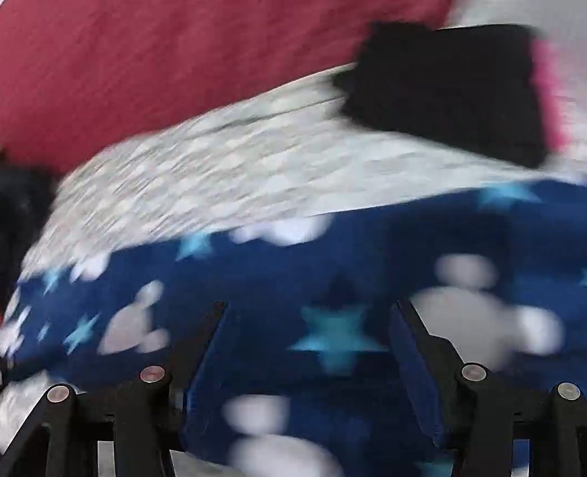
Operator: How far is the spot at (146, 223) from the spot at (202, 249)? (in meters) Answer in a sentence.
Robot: Between the spot at (146, 223) and the spot at (202, 249), the distance is 0.168 m.
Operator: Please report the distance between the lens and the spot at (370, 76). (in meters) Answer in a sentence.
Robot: Measured from the camera, the spot at (370, 76) is 0.390 m away.
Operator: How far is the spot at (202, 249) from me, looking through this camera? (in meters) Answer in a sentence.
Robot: The distance from the camera to the spot at (202, 249) comes out to 0.321 m.
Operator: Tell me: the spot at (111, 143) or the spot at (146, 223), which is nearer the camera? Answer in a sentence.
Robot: Of the spot at (111, 143) and the spot at (146, 223), the shallower in depth is the spot at (146, 223).
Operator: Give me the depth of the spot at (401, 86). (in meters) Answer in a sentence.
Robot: From the viewpoint of this photo, the spot at (401, 86) is 0.364 m away.
